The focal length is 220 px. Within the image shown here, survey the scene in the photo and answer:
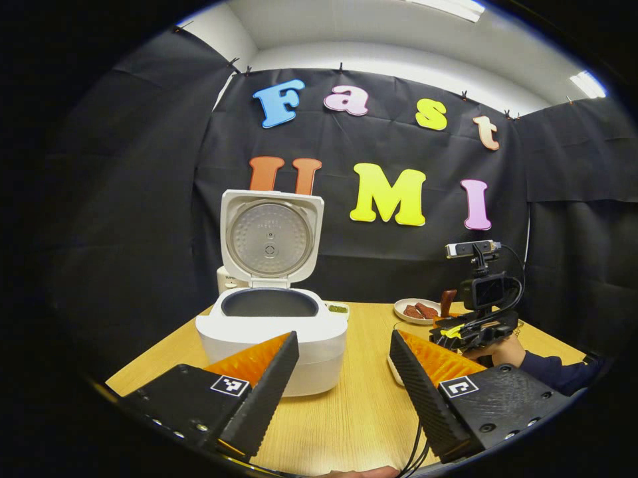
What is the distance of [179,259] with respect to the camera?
0.743 metres

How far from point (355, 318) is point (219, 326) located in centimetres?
48.2

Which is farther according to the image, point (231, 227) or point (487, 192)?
point (487, 192)

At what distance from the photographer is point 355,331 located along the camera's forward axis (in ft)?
1.748

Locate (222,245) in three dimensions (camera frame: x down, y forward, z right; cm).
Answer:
(1.5, 44.5, -21.8)

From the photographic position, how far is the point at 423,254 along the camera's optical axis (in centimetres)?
86.4

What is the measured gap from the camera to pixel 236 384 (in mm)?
71

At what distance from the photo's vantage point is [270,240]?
468mm

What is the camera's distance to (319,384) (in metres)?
0.252

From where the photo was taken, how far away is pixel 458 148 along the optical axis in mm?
848

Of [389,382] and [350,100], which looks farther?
[350,100]

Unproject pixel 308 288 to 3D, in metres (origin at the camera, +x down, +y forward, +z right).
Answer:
(0.237, 0.877, -0.048)

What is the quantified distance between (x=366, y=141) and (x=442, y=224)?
0.569 metres

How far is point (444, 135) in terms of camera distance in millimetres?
855

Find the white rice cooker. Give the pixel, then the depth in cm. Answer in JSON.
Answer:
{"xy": [268, 332], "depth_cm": 23.4}

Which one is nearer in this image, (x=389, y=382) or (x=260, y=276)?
(x=389, y=382)

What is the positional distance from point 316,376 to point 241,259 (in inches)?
12.79

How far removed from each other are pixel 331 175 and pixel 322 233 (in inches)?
11.36
